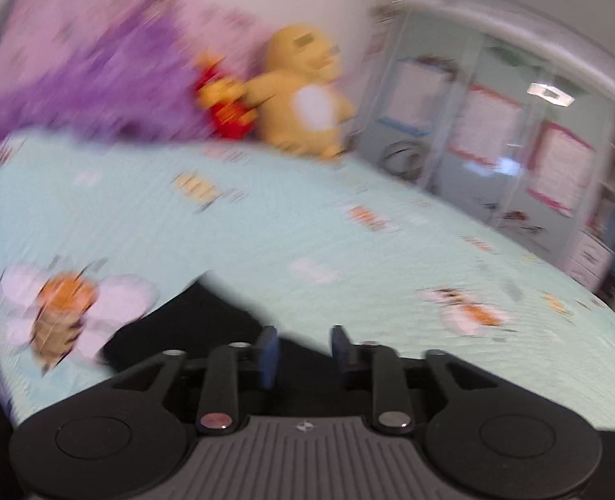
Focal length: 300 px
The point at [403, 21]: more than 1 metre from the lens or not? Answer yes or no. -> yes
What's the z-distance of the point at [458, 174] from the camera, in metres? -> ~2.210 metres
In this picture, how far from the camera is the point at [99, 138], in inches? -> ~18.7 inches
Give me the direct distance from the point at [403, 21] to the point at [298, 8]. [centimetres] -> ~142.7 centimetres
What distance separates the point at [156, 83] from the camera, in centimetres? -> ~67.8 centimetres
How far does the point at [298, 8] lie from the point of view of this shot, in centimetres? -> ~128.3 centimetres
